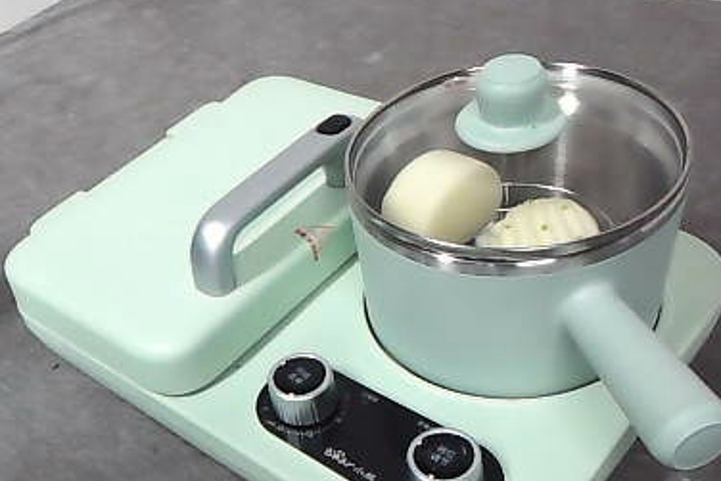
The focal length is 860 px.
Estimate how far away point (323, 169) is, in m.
0.50
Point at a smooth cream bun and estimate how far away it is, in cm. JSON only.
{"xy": [438, 196], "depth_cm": 43.4}
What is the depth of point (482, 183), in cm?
43.3
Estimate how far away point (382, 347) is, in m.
0.46
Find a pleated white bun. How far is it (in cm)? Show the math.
Location: (543, 223)
Edges: (493, 223), (597, 223)
Apparent span = 597 − 493 = 104 px
Actual span ≈ 4.7 cm
Distance = focal length × actual span ÷ apparent span = 860 × 4.7 ÷ 104 = 38.9 cm
